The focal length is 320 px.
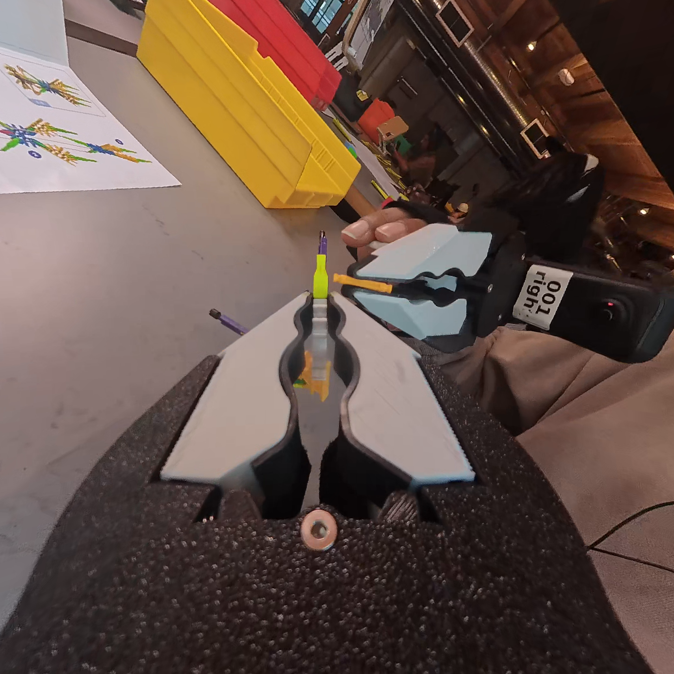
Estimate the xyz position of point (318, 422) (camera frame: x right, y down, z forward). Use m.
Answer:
(-0.017, 0.069, 0.261)

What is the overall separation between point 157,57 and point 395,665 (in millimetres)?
580

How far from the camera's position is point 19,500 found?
11.7cm

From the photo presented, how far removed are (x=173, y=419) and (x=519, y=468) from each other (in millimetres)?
77

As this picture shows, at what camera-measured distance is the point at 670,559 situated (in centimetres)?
19.5

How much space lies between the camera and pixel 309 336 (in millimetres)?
133

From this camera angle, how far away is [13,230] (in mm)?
169

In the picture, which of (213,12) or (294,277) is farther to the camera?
(213,12)

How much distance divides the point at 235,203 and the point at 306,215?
17.0cm

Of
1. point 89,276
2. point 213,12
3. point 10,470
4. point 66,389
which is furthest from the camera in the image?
point 213,12

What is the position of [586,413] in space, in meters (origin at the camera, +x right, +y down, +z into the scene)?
(0.232, 0.070, 0.309)

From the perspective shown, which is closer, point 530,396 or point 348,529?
point 348,529

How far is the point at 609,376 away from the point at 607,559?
17.9 cm

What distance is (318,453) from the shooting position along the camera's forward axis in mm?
242

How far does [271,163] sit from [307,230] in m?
0.118

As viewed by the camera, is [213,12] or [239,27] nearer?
[213,12]

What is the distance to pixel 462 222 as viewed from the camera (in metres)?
0.166

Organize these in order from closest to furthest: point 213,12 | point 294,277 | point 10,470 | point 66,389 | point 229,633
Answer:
point 229,633, point 10,470, point 66,389, point 294,277, point 213,12

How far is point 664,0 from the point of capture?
2492 millimetres

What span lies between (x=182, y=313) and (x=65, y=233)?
0.083 m

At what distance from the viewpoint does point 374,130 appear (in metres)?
2.911

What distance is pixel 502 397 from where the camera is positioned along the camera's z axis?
41.5 cm

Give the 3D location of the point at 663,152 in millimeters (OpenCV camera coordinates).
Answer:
(3205, -1835, 3222)
